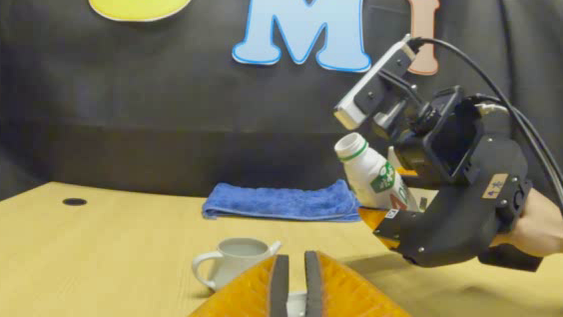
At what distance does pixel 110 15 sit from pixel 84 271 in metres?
0.684

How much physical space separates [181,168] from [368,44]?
2.079ft

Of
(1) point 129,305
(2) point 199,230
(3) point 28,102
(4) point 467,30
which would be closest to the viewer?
(1) point 129,305

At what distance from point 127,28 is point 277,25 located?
392 millimetres

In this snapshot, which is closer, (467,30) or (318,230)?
(318,230)

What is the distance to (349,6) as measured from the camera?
788mm

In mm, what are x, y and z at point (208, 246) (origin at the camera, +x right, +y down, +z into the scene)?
(-123, 171, 512)

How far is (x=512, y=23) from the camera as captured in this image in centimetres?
79.7

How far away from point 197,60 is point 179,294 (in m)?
0.605

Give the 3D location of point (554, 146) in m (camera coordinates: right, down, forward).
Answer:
(0.776, -0.003, 0.665)

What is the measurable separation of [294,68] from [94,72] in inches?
20.43

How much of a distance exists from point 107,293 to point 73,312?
0.062 m

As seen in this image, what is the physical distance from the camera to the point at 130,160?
2.471 feet

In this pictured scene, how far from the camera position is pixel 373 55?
32.27 inches

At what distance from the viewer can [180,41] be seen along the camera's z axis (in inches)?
28.09

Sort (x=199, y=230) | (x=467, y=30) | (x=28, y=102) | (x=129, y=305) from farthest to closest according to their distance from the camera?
(x=467, y=30), (x=28, y=102), (x=199, y=230), (x=129, y=305)

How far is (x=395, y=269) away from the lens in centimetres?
44.0

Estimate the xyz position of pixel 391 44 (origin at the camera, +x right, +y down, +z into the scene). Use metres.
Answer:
(0.321, -0.367, 0.828)

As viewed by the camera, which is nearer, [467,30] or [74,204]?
[74,204]

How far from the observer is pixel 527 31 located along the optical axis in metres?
0.747

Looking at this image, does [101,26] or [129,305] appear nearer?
[129,305]

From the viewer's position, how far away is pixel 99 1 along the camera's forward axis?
2.108 ft

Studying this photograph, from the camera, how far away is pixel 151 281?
14.49 inches
